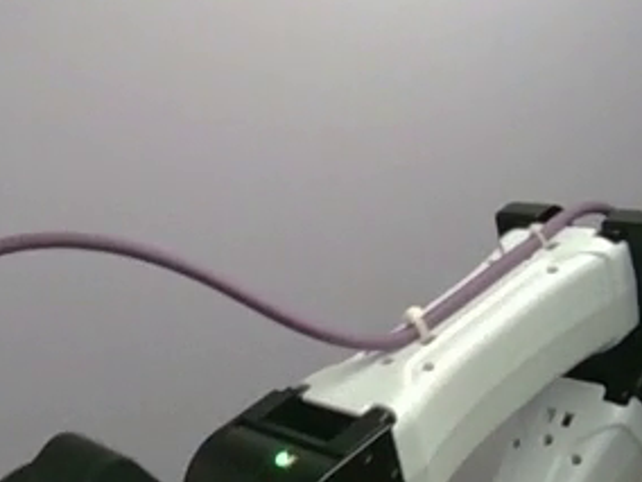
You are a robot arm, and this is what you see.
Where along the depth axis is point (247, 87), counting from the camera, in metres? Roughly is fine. I'd estimate 0.77 m.
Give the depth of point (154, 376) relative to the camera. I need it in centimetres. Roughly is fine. 77 cm, roughly.
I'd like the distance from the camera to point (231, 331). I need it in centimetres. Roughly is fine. Roughly 78 cm from the viewpoint.
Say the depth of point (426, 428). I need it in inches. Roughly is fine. Depth: 16 in.
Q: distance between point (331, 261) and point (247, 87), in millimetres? About 150 mm apart.
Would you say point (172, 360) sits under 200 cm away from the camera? yes
